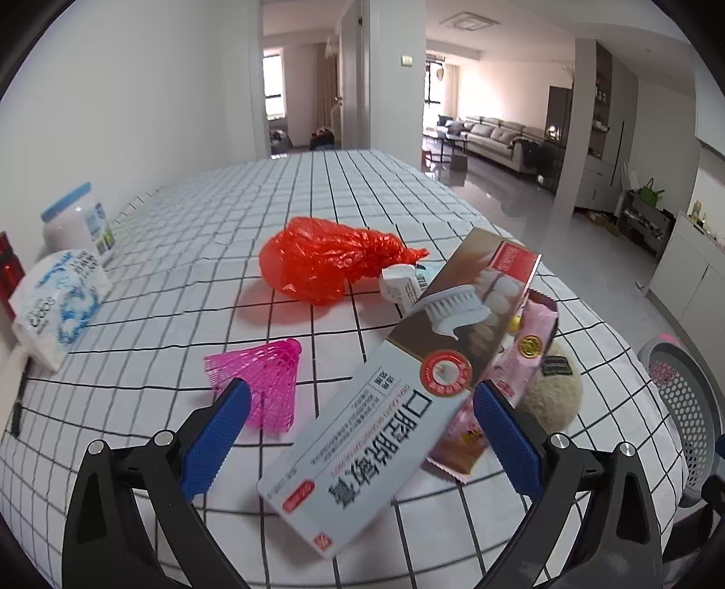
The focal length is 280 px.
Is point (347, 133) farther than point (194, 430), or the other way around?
point (347, 133)

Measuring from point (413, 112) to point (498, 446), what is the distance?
7.387ft

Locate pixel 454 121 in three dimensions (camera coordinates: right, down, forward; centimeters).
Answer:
(210.5, -415.4, 511.3)

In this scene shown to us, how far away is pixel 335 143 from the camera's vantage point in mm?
3235

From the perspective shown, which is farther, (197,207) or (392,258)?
(197,207)

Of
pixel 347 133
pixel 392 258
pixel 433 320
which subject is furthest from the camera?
pixel 347 133

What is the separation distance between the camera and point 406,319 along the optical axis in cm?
14.6

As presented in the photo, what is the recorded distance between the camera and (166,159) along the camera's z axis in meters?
0.790

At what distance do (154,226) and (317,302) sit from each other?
47.1 centimetres

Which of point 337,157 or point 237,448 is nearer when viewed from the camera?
point 237,448

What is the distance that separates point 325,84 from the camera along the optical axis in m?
4.162

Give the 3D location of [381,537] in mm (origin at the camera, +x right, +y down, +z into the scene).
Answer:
(10, 127, 111)

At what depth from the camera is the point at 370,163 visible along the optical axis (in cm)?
69.7

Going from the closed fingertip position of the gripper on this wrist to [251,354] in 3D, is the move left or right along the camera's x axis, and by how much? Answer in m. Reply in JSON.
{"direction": "left", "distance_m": 0.071}

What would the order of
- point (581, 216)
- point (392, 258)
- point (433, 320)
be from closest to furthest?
point (433, 320) < point (392, 258) < point (581, 216)

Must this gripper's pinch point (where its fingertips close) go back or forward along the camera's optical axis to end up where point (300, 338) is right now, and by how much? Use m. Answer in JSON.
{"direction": "forward", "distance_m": 0.095}

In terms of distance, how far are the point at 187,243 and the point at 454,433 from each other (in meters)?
0.433

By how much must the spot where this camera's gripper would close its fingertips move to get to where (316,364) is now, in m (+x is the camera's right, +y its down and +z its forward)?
(-0.035, 0.012, 0.076)

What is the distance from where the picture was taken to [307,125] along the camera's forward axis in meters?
4.690

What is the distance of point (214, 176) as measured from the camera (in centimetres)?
72.3

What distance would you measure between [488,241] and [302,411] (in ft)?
0.551

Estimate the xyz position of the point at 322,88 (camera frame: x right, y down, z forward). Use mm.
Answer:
(-791, -4230, 4216)

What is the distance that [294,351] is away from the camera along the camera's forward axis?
195mm

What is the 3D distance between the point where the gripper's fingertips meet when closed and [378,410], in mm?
19

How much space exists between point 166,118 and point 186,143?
243 millimetres

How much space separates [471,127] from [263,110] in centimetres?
502.1

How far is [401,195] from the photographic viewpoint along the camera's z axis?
1.599ft
